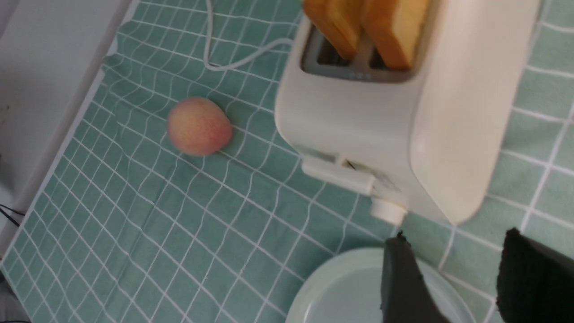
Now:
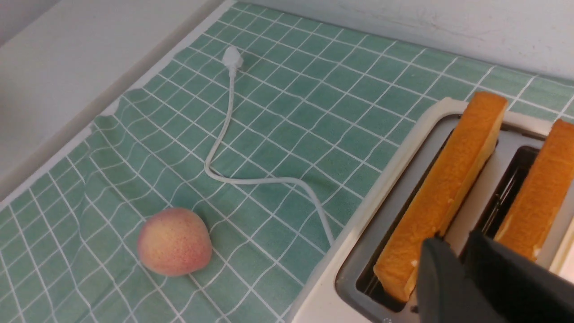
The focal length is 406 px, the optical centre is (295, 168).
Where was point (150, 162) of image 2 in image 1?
[159, 77]
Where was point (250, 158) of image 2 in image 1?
[240, 41]
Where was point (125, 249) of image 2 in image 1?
[165, 151]
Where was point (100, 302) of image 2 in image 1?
[159, 196]
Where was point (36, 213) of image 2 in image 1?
[86, 153]
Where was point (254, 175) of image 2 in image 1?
[247, 54]
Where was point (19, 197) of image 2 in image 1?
[68, 147]
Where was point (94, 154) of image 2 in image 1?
[112, 88]
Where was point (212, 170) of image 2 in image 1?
[212, 64]
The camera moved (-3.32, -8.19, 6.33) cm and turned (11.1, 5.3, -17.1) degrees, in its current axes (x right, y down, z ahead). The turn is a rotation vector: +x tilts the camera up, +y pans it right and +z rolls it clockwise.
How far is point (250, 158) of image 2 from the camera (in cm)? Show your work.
Match in image 1: (240, 41)
Lens distortion: small
Corrected for the turn = (240, 41) rotated by (-11.1, -5.3, 17.1) degrees = (232, 106)
Disparity in y = 106 − 158 = -52 px
Pixels from centre = 106 − 168 = -62 px
Depth = (focal length × move down − pixels from centre × move ahead) / disparity = (406 × (-8.19) − (-62) × 6.33) / (-52) = (-3325.14 − (-392.46)) / (-52) = -2932.68 / (-52) = 56.4 cm
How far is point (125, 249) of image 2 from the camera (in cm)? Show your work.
Match in image 1: (165, 151)
Lens distortion: small
Corrected for the turn = (165, 151) rotated by (-11.1, -5.3, 17.1) degrees = (122, 185)
Disparity in y = 185 − 249 = -64 px
Pixels from centre = 185 − 168 = 17 px
Depth = (focal length × move down − pixels from centre × move ahead) / disparity = (406 × (-8.19) − 17 × 6.33) / (-64) = (-3325.14 − 107.61) / (-64) = -3432.75 / (-64) = 53.6 cm
